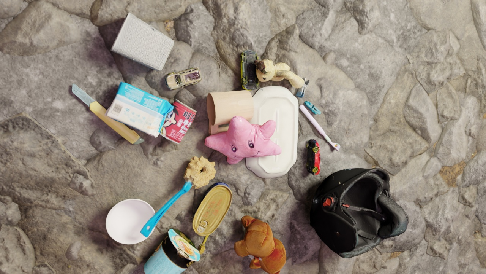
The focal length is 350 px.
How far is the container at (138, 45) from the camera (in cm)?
79.4
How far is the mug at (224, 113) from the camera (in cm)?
90.4
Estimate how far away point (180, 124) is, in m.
0.831
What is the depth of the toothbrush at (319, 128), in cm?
102.6
